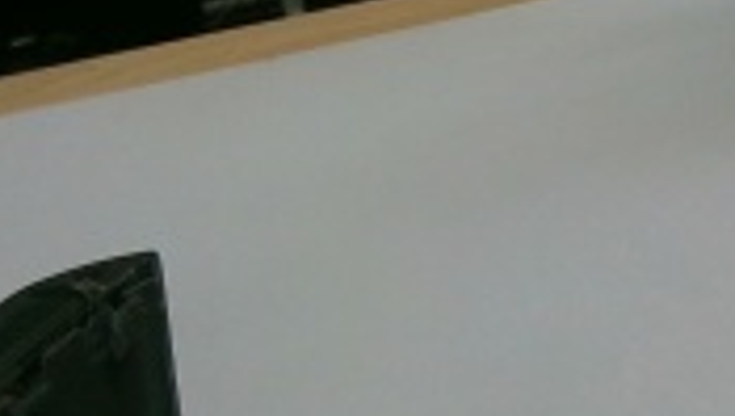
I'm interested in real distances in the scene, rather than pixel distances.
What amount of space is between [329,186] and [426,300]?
0.078 m

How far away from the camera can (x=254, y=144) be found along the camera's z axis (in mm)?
371

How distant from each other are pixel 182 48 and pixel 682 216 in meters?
0.312

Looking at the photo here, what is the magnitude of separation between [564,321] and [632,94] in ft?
0.466

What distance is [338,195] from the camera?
13.00 inches

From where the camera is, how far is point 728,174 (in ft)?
0.999

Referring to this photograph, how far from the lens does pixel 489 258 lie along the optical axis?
0.937 feet

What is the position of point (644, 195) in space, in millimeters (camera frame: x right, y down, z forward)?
(94, -5, 301)

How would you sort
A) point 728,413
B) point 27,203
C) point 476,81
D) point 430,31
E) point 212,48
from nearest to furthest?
point 728,413 < point 27,203 < point 476,81 < point 430,31 < point 212,48

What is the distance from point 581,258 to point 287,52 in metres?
0.255

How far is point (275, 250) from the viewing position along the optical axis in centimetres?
30.8

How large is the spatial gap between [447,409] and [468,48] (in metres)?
0.225

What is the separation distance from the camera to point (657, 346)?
241mm

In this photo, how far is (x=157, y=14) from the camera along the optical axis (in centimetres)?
178.4

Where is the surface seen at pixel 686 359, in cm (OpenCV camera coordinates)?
(8.6, 4.1, 23.5)

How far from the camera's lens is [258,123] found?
0.386 metres

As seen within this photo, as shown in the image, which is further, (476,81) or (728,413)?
(476,81)

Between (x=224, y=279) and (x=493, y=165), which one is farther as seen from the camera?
(x=493, y=165)

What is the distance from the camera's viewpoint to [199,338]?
0.276 m

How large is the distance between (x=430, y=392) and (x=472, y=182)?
103mm

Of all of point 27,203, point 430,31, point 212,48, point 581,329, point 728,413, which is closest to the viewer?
point 728,413

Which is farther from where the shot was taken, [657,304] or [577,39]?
[577,39]

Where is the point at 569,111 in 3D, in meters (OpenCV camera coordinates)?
(0.080, -0.038, 0.357)
